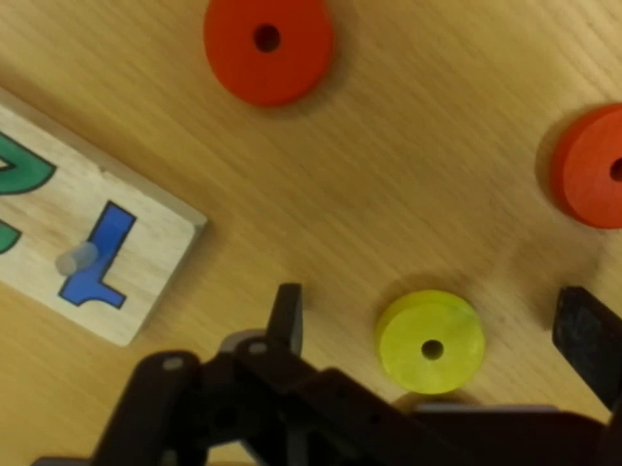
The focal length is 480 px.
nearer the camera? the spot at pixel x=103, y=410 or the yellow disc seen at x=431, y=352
yellow disc seen at x=431, y=352
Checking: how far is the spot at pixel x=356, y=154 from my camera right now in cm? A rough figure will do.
15
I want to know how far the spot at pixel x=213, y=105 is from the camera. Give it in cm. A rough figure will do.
15
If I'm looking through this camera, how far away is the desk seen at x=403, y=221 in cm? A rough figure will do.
15
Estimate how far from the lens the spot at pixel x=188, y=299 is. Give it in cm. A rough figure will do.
17
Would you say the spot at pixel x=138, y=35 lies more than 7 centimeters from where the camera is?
Yep.
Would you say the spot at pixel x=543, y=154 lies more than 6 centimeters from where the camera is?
Yep.
